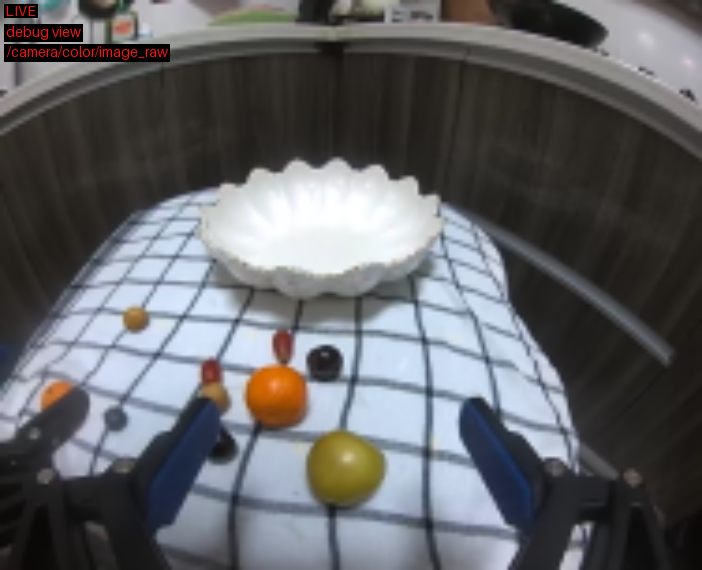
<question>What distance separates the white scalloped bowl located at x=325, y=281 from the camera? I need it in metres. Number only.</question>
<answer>0.265</answer>
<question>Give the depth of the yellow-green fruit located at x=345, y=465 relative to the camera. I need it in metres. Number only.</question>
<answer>0.152</answer>
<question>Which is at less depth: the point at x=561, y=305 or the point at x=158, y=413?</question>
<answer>point at x=158, y=413</answer>
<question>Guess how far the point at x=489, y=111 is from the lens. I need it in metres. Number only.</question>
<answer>0.484</answer>
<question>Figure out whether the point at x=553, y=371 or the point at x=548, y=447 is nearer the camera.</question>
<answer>point at x=548, y=447</answer>
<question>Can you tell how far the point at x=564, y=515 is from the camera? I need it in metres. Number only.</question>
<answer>0.043</answer>
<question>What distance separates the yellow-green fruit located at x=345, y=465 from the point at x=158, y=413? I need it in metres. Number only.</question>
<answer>0.160</answer>
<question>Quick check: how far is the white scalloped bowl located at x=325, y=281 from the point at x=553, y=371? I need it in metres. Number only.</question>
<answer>0.233</answer>
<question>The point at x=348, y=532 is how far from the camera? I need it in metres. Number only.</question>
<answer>0.151</answer>
